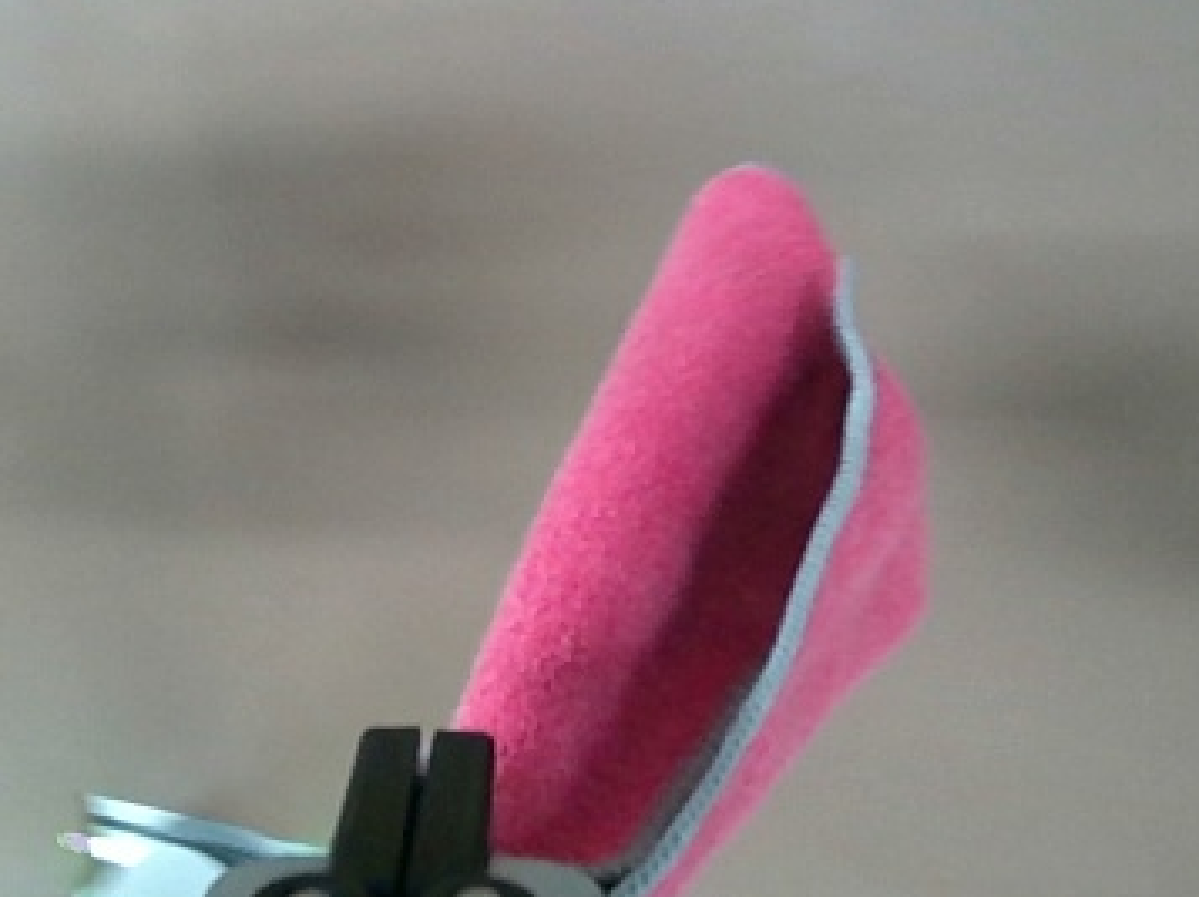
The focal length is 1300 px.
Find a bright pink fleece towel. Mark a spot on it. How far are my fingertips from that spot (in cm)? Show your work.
Where the fingertips would meet: at (433, 807), depth ≈ 16.4 cm
Bright pink fleece towel: at (723, 556), depth ≈ 18.8 cm
Forward = object depth - fingertip depth = 18.8 - 16.4 = 2.4 cm
Right of the fingertips ≈ 4.0 cm
Down from the fingertips ≈ -2.8 cm
Total distance = sqrt(forward^2 + right^2 + down^2) = sqrt(2.4^2 + 4.0^2 + (-2.8)^2) = 5.4 cm
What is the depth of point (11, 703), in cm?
94.9
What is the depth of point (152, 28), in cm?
74.6
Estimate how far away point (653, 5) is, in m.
0.618
